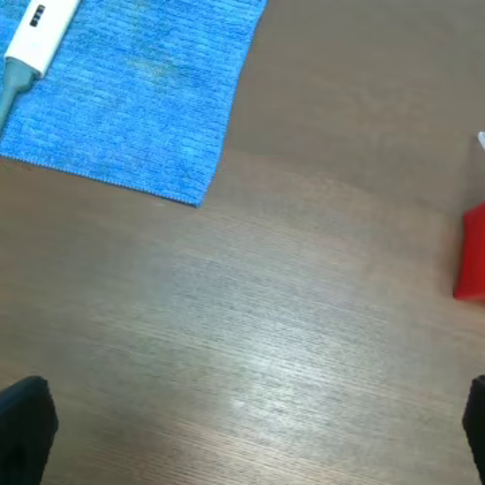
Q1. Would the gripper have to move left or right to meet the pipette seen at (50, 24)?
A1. Left

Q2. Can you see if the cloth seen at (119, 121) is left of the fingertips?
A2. Yes

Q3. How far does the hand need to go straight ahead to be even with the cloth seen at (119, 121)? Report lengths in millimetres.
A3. 291 millimetres

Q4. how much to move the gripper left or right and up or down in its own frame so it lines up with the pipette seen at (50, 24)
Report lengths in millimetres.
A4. Left by 185 millimetres, up by 76 millimetres

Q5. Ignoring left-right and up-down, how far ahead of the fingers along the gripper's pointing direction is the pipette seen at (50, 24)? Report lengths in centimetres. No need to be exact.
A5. 32 centimetres

